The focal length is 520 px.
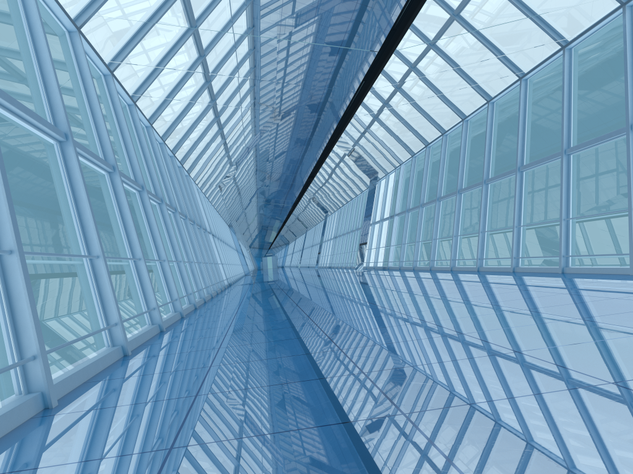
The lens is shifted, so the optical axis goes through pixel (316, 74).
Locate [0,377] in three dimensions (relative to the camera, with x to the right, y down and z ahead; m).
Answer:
(-14.67, 14.12, 24.34)

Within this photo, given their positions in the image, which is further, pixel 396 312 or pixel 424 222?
pixel 424 222

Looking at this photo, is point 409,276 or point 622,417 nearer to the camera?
point 622,417

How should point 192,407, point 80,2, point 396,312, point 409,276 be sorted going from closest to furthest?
point 192,407
point 396,312
point 80,2
point 409,276

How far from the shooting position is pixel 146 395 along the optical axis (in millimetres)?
3229

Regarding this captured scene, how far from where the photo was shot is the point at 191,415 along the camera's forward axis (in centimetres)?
267

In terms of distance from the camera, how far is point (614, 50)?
44.1 m

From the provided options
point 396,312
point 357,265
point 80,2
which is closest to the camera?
point 396,312

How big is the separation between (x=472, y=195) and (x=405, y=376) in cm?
3237

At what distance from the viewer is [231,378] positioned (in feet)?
11.4

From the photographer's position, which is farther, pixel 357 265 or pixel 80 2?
pixel 357 265

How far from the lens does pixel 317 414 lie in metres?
2.46

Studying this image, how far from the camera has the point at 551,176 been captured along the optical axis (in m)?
35.9

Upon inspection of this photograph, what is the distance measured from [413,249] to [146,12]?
31267 millimetres

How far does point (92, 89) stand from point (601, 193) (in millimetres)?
38074

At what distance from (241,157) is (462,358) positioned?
45.9 feet

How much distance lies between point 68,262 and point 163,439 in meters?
22.5

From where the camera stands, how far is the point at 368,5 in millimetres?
6605

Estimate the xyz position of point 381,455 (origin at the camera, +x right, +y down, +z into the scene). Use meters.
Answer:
(0.23, 1.37, 1.88)

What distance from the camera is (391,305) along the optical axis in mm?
7075

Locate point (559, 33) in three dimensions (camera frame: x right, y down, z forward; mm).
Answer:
(4638, -788, 10004)

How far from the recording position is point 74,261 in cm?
2131

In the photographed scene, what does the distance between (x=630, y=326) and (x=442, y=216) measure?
31107mm
